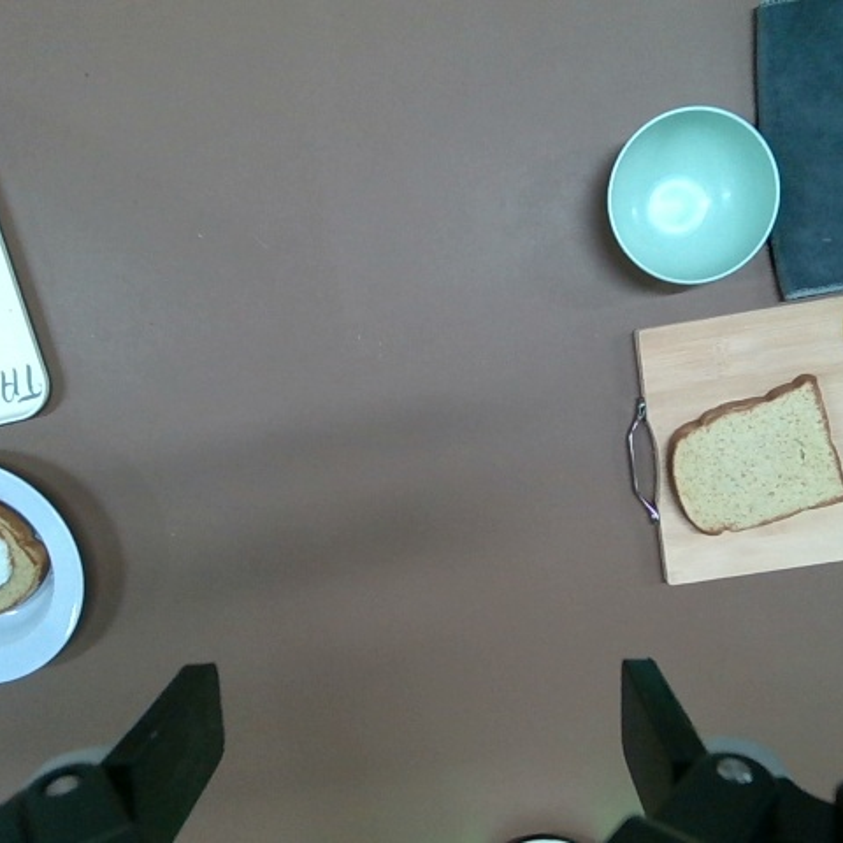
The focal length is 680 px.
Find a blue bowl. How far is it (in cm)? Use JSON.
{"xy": [696, 176], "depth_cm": 56.1}
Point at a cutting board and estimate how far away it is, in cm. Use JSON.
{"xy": [703, 364], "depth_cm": 59.0}
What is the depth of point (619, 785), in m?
0.671
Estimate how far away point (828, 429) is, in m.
0.584
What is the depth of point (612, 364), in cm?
60.2
